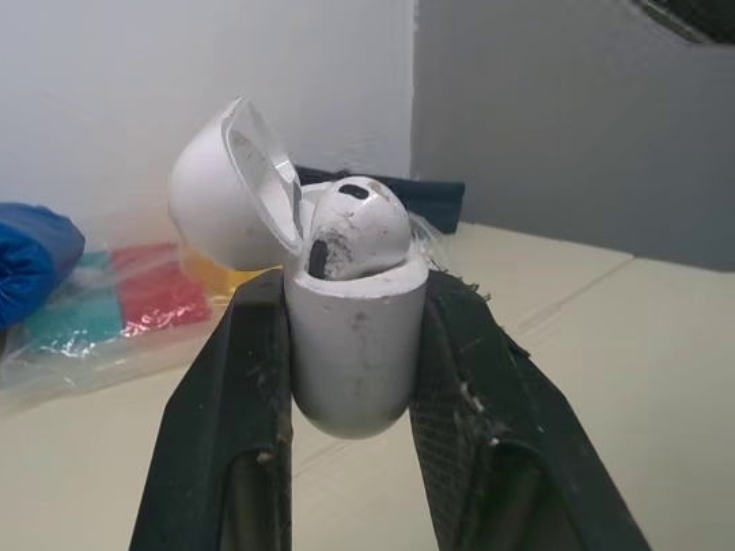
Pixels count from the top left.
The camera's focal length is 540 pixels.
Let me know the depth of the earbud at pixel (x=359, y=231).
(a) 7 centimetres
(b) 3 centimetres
(a)
